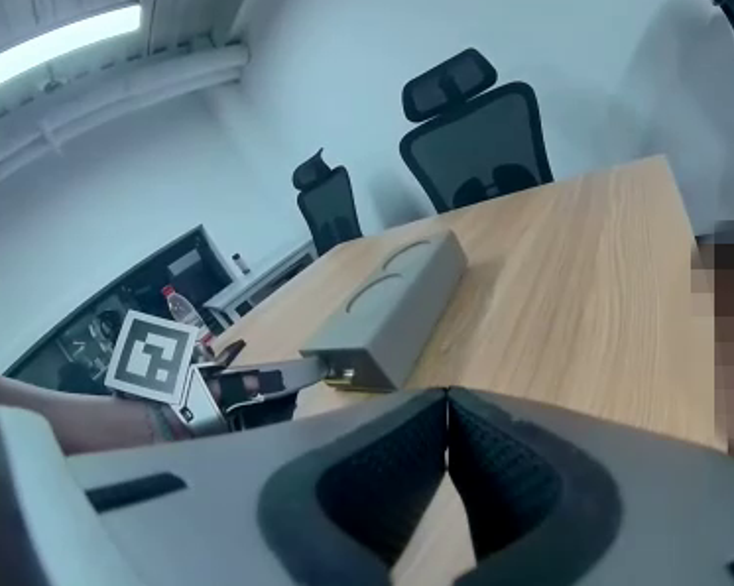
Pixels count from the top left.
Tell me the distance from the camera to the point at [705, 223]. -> 0.728 m
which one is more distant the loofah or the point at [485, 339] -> no loofah in view
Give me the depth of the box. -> 0.326 m
